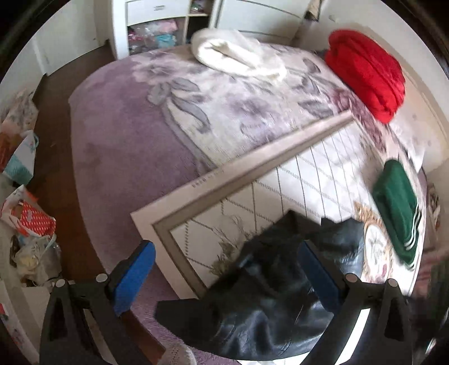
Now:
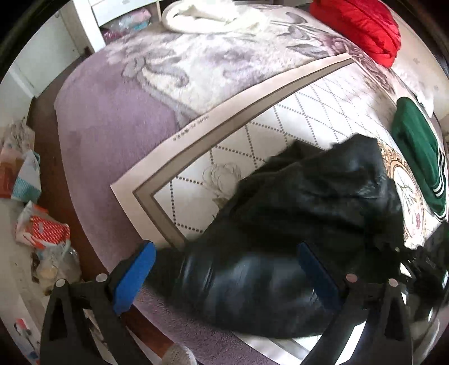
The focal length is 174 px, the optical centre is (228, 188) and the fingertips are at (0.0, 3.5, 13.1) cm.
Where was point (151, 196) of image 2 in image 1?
[168, 232]
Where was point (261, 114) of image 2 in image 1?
[266, 174]
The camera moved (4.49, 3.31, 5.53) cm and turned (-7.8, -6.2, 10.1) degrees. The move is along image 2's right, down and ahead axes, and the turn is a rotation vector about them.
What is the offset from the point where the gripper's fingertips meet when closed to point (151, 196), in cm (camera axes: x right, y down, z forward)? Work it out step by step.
Match in image 1: (168, 232)
Lens distortion: small
Without the rotation = (168, 232) rotated by (7.8, 6.2, -10.1) degrees = (196, 214)
Parallax in x = 196 - 151 = 45 px
Pixels from centre = 196 - 228 = -32 px
Depth = (focal length * move right - pixels from centre * move ahead) / parallax = (174 * 4.49 - (-32) * 5.53) / 45 = (781.26 - (-176.96)) / 45 = 958.22 / 45 = 21.3 cm
Right of the camera ~ -10.1 cm
Down from the camera ~ 1.1 cm
Offset = (right, down, depth) - fingertips = (-10.1, 1.1, 21.3) - (0.0, 3.5, 13.1) = (-10.1, -2.4, 8.2) cm
Would closing now pinch that exact spot? no
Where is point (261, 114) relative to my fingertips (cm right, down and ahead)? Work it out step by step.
Match in image 1: (266, 174)
Lens distortion: too large to triangulate
Depth by eye ~ 25.1 cm
Right of the camera ~ 5.3 cm
Down from the camera ~ -11.5 cm
Offset = (right, down, depth) - fingertips = (5.3, -11.5, 25.1) - (0.0, 3.5, 13.1) = (5.3, -15.0, 12.0) cm
Would closing now pinch that exact spot? no
